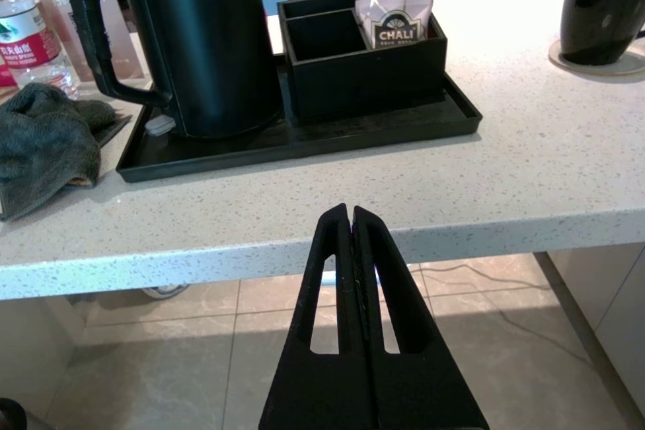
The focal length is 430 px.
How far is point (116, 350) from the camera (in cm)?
135.2
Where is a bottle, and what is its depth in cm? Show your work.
Position in the image: (26, 41)
Endpoints: (4, 60), (53, 31)
Size in pixels = sqrt((53 - 4)^2 + (60 - 31)^2) = 57 px
Actual size ≈ 6.8 cm
Depth = focal length * actual size / size in pixels = 430 * 6.8 / 57 = 51.3 cm
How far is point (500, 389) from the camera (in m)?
1.075
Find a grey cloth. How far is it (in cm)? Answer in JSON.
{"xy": [35, 154], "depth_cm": 44.8}
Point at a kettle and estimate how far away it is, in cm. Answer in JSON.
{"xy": [214, 91], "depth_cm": 42.8}
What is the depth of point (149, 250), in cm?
35.2
